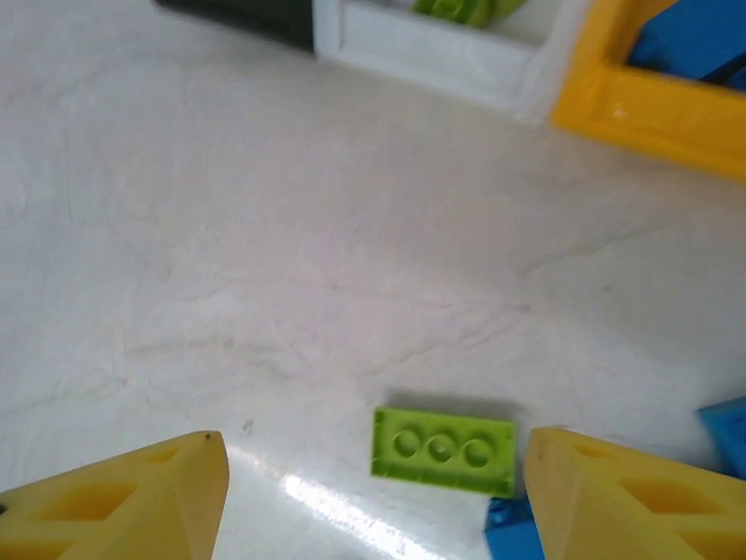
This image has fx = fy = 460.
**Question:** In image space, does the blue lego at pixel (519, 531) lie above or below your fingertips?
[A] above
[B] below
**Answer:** B

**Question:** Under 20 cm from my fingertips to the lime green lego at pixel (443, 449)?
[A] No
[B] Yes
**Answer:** B

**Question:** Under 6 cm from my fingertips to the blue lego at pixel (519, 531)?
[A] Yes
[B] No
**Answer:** B

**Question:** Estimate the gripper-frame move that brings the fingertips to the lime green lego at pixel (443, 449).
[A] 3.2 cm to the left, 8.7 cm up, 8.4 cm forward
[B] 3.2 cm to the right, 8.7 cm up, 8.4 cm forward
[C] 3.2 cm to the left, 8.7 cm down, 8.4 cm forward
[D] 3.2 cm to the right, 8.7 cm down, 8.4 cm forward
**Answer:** D

